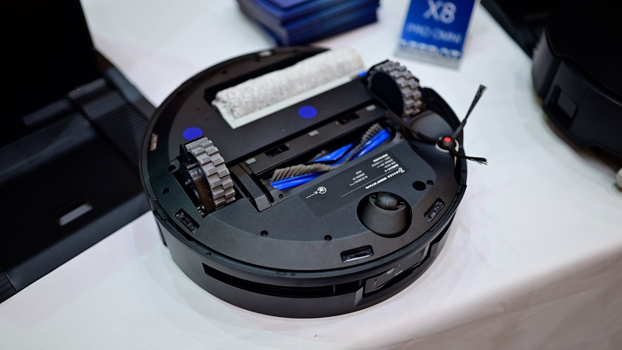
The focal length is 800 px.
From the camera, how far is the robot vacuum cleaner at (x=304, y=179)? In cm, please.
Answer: 84.3 centimeters.
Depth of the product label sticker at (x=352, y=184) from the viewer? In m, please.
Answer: 0.821 meters.
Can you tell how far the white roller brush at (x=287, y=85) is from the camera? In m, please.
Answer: 0.920 meters.
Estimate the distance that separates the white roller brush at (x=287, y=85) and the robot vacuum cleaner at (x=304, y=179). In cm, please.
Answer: 13.4 centimeters.
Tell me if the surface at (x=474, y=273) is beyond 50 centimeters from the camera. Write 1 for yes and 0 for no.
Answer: 1
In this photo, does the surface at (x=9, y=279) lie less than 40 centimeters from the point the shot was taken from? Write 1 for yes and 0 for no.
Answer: 0
